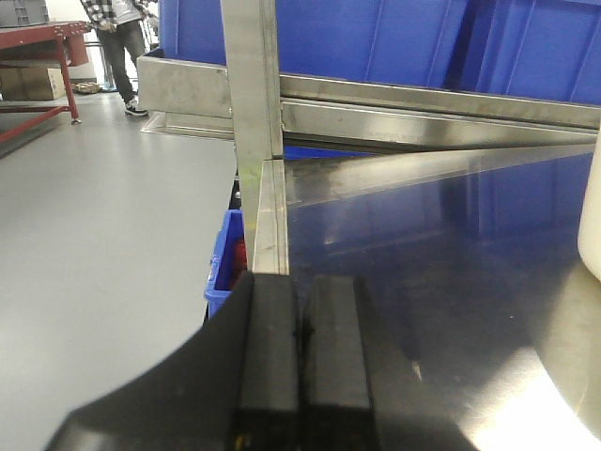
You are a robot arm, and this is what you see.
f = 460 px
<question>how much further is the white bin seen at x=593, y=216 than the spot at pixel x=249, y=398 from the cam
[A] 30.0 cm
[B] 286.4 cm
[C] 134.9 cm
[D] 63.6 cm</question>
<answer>A</answer>
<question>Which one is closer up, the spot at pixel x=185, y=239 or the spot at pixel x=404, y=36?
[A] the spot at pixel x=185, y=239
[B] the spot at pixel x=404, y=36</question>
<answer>B</answer>
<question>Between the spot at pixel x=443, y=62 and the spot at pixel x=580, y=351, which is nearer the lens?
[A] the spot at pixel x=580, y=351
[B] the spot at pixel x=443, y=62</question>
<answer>A</answer>
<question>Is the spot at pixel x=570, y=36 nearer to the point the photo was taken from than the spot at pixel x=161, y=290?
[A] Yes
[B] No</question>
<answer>A</answer>
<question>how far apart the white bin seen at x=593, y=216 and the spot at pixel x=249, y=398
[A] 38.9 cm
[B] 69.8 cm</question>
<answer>A</answer>
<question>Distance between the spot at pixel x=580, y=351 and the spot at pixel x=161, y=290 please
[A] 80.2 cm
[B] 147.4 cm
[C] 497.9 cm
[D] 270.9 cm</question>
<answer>B</answer>
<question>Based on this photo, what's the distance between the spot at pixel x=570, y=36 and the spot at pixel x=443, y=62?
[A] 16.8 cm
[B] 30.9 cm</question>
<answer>A</answer>
